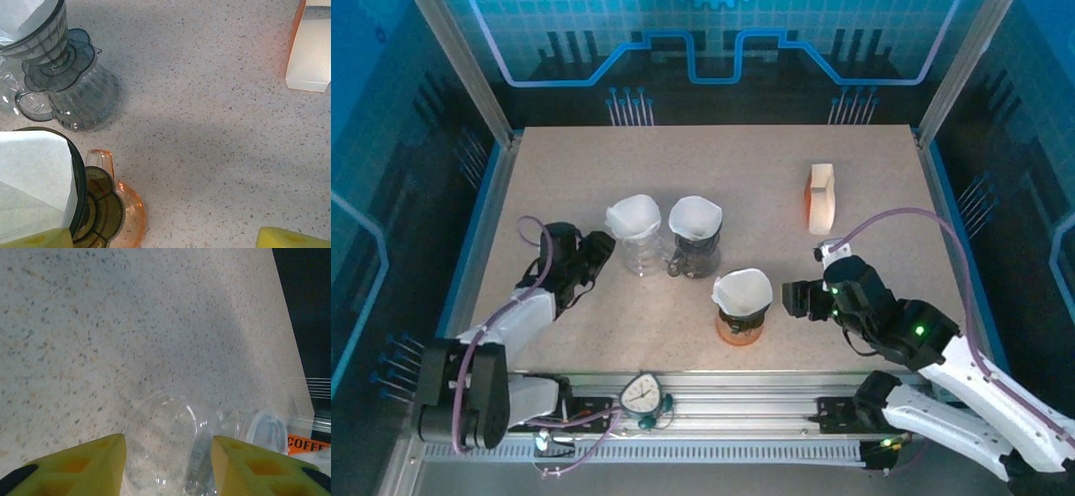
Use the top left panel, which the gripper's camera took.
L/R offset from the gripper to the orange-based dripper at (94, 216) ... left 6 centimeters
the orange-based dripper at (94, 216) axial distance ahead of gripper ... 10 centimeters
